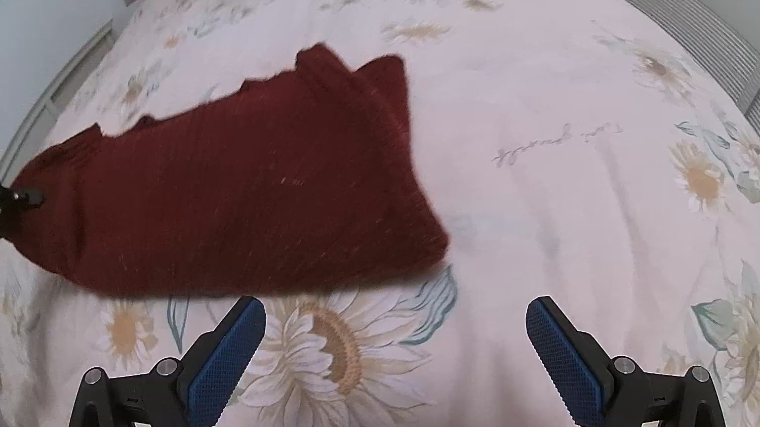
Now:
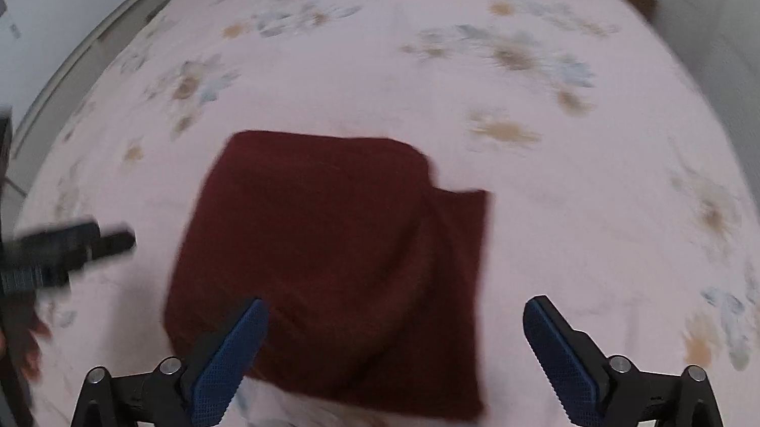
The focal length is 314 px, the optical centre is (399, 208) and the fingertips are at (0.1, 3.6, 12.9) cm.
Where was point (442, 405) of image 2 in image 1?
[397, 260]
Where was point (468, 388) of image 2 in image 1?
[423, 231]
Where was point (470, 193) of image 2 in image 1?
[380, 59]
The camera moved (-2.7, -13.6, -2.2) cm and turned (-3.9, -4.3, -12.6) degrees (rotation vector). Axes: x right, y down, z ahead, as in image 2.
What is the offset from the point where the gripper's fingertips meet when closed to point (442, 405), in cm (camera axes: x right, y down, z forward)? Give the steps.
Same point in image 1: (397, 260)
Lens distortion: too large to triangulate
Estimated depth ≈ 20.9 cm
Right of the camera ≈ 3.4 cm
Down from the camera ≈ 15.5 cm
From the fingertips = (right, down, depth) - fingertips = (3.4, 15.5, 20.9) - (0.1, 3.6, 12.9) = (3.3, 11.9, 8.0) cm
Would closing now pinch that exact spot? no
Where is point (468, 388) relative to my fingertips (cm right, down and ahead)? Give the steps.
Same point in image 1: (423, 231)
Lens distortion: too large to triangulate
Estimated depth ≈ 21.3 cm
Right of the camera ≈ 5.4 cm
Down from the camera ≈ 14.2 cm
From the fingertips = (right, down, depth) - fingertips = (5.4, 14.2, 21.3) - (0.1, 3.6, 12.9) = (5.3, 10.6, 8.4) cm
Would closing now pinch that exact spot? no
